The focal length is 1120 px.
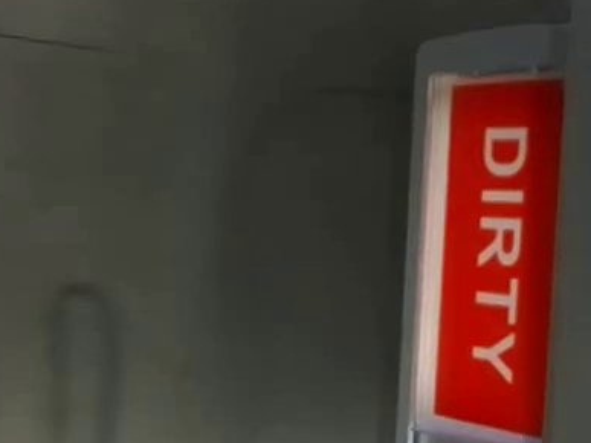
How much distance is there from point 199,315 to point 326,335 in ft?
0.220

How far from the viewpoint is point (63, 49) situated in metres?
0.454

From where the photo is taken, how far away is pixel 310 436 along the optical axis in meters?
0.312

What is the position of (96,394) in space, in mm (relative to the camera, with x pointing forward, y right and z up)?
(420, -68, -62)

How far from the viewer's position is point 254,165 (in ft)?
1.123

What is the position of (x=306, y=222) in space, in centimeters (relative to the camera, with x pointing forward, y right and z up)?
(32.0, 0.4, 0.0)

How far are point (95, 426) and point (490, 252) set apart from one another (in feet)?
0.729

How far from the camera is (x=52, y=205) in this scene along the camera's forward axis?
456mm

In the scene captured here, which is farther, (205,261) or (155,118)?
(155,118)

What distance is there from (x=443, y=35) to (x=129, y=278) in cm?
17.2

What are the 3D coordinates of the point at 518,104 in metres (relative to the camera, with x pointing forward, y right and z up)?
(0.234, 0.047, 0.025)

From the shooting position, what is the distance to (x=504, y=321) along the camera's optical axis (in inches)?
9.31

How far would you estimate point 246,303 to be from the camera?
344 mm

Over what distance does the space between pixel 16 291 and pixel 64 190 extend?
56mm

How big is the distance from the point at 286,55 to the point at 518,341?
5.17 inches

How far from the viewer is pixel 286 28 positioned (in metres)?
0.332

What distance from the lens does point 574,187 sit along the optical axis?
0.698ft

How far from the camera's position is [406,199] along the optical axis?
0.932 feet

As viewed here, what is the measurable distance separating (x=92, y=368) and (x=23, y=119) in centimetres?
11.3
